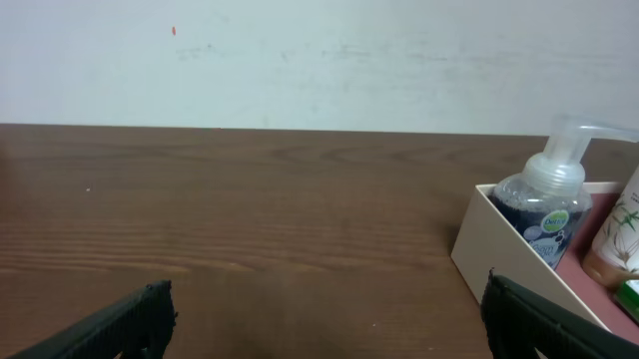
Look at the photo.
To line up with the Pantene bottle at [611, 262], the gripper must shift right.
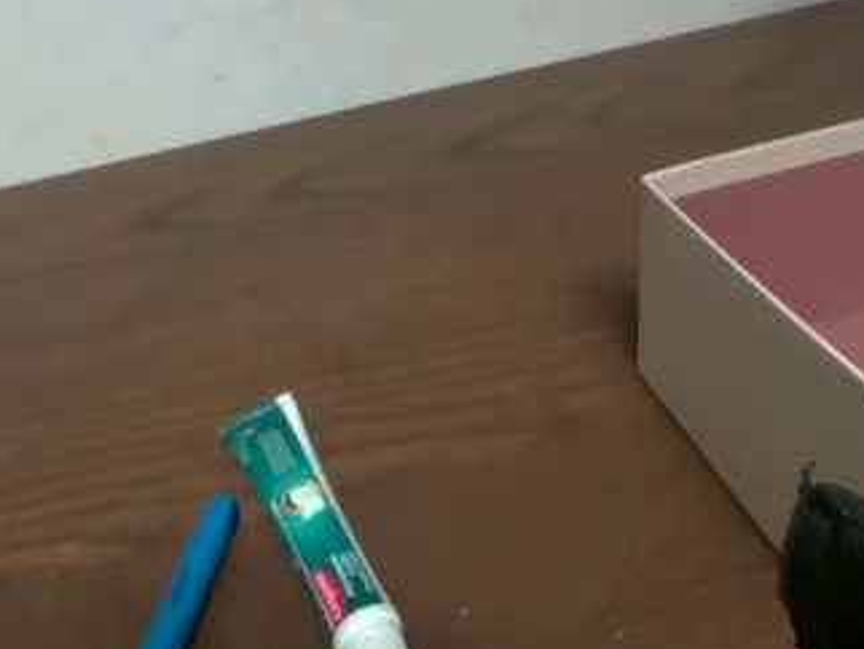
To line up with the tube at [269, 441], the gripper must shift left.
